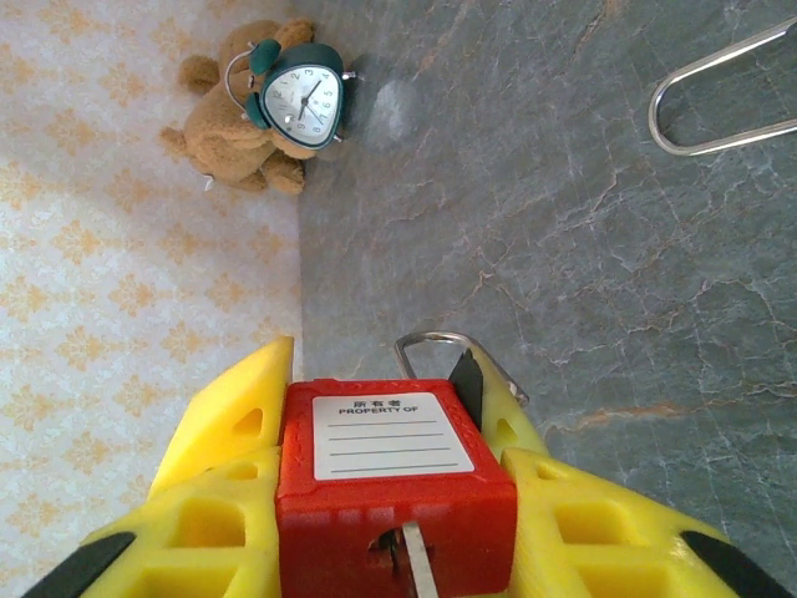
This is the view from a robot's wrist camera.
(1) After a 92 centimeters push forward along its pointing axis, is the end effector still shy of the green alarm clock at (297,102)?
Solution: no
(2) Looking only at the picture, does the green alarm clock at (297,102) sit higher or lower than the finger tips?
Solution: higher
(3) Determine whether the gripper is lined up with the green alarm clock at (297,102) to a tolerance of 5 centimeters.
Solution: no
